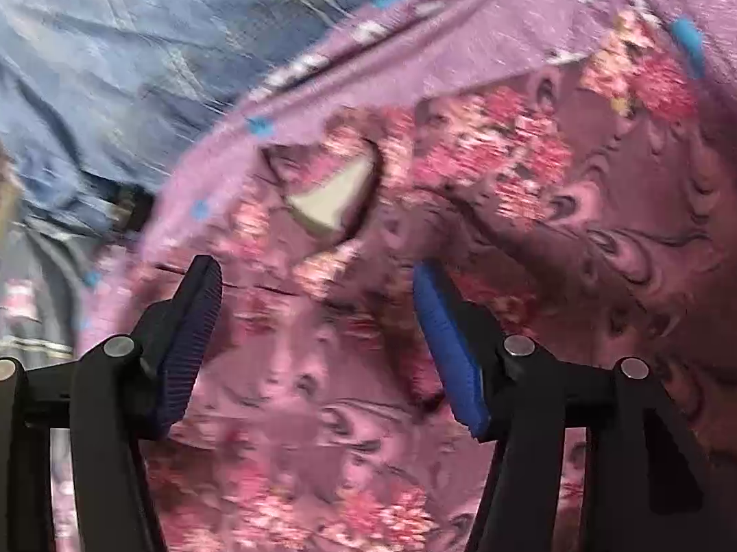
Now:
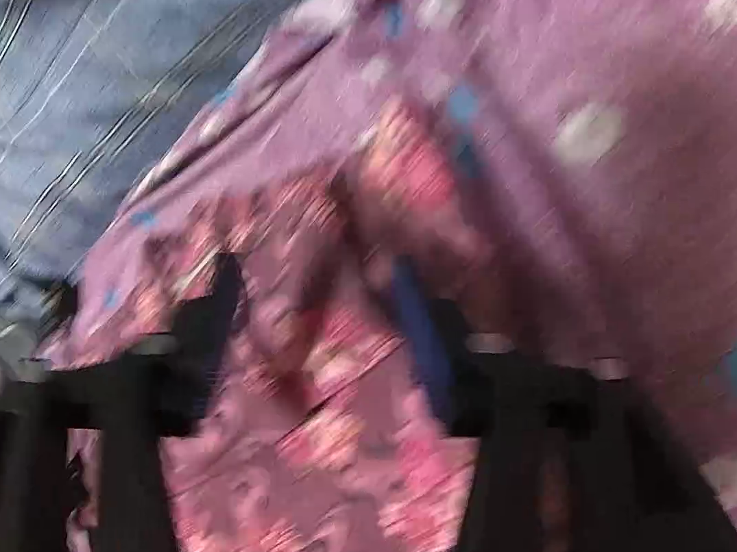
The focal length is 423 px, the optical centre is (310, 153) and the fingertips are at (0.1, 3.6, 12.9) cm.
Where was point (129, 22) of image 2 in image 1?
out of view
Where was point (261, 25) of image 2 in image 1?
out of view
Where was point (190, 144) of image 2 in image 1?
[339, 48]
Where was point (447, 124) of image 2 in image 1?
[679, 48]
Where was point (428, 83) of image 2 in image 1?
[651, 10]
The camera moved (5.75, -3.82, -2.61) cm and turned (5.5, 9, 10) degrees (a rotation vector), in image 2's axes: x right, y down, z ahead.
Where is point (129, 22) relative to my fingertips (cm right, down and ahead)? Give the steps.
In image 1: out of view, so can't triangulate
Depth by eye: about 29.5 cm
Right of the camera: about -14.0 cm
Down from the camera: about -10.2 cm
From the fingertips = (right, down, depth) - fingertips = (-14.0, -10.2, 29.5) - (0.1, 3.6, 12.9) = (-14.1, -13.8, 16.6) cm
Between the fingers? no
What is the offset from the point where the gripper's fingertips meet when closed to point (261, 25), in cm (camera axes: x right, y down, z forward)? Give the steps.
In image 1: out of view, so can't triangulate
Depth by eye: about 29.0 cm
Right of the camera: about -3.5 cm
Down from the camera: about -9.1 cm
From the fingertips = (right, down, depth) - fingertips = (-3.5, -9.1, 29.0) - (0.1, 3.6, 12.9) = (-3.6, -12.7, 16.1) cm
Between the fingers? no
